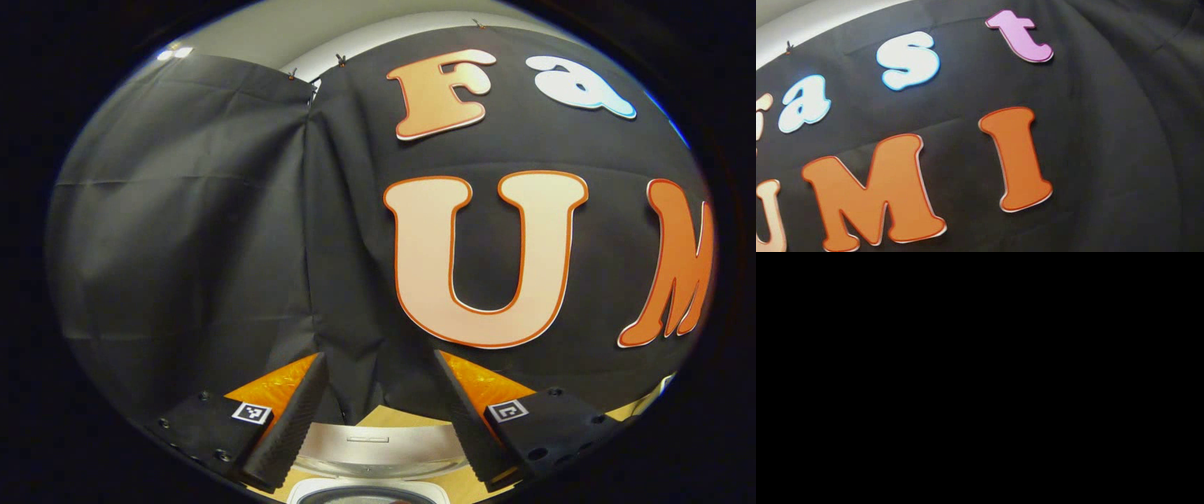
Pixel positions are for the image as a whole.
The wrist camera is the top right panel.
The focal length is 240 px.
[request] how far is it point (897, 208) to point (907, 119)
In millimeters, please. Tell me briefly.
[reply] About 262 mm, straight-line.
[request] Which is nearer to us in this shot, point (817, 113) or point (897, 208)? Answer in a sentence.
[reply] That would be point (897, 208).
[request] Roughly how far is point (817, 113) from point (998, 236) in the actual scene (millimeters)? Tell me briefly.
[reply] ~674 mm
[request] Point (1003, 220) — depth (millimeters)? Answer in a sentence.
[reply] The camera is 543 mm from point (1003, 220).
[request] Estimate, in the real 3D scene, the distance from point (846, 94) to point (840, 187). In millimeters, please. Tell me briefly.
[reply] Around 322 mm.
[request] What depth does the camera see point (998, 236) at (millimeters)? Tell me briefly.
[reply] 532 mm from the camera.
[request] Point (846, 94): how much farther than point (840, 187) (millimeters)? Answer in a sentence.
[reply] Point (846, 94) sits 121 mm further back.
